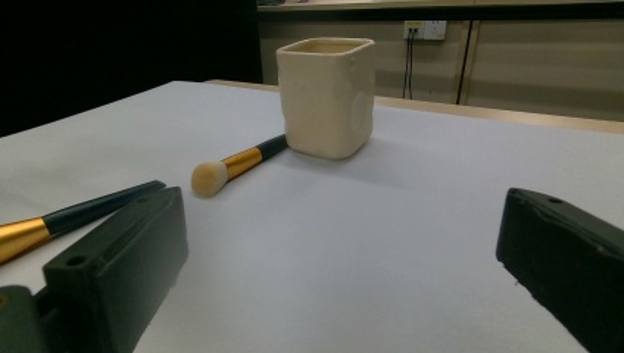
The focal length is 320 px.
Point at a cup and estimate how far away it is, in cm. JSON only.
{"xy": [325, 65], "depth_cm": 28.0}
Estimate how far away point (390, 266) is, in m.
0.21
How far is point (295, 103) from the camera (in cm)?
31.8
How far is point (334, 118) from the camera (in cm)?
30.3
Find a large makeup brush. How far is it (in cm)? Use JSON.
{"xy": [214, 172], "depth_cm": 29.0}
